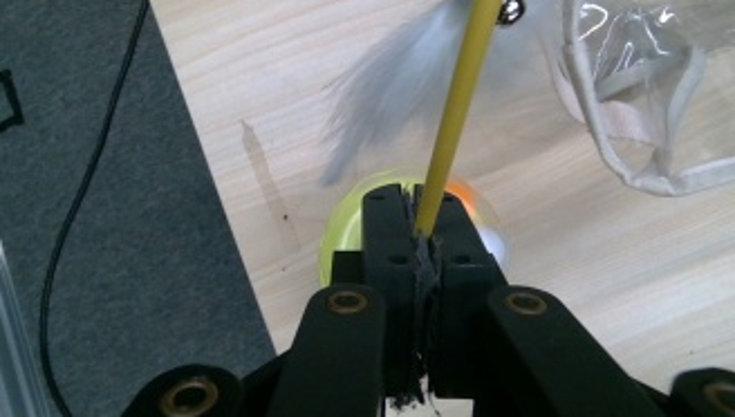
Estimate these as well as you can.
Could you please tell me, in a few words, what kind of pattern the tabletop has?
Pale wood grain
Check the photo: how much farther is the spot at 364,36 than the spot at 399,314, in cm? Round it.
approximately 22 centimeters
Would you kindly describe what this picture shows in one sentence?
A black gripper holds a thin yellow stick above a light wooden table, with a fluffy feather-like item, a round yellow-green object and a clear plastic item with pale edging nearby, and a dark grey floor to the left.
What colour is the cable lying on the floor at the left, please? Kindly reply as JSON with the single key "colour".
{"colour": "black"}
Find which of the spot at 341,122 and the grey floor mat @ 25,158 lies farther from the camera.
the grey floor mat @ 25,158
